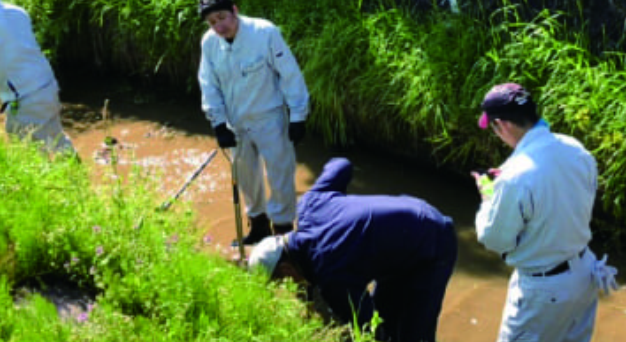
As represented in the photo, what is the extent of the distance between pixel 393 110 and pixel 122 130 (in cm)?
259

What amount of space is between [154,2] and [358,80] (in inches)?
96.7

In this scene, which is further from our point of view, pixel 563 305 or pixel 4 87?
pixel 4 87

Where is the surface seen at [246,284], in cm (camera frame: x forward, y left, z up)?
(457, 28, -47)

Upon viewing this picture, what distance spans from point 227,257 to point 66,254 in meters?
2.43

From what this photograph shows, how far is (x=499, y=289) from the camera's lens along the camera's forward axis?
6.48 m

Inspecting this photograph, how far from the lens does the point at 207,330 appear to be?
4.14m

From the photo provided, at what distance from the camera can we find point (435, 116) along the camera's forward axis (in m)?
7.39

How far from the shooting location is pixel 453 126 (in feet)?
24.2

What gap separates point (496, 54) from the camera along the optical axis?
726 centimetres

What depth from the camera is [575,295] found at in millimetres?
4807

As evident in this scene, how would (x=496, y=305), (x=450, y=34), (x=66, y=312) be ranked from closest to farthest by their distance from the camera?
(x=66, y=312), (x=496, y=305), (x=450, y=34)

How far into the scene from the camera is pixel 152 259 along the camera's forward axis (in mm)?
4659

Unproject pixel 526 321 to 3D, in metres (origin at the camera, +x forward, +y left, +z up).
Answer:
(4.86, -0.95, -0.67)

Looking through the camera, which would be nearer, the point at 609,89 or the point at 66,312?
the point at 66,312

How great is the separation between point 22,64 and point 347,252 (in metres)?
3.06

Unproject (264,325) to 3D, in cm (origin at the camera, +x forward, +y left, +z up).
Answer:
(433, 19, -60)

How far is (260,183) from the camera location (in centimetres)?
746

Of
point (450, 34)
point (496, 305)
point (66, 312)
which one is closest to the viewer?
point (66, 312)

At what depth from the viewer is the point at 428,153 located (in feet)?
26.1

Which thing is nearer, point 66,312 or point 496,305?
point 66,312

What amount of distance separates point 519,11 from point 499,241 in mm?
3232

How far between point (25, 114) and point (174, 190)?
134cm
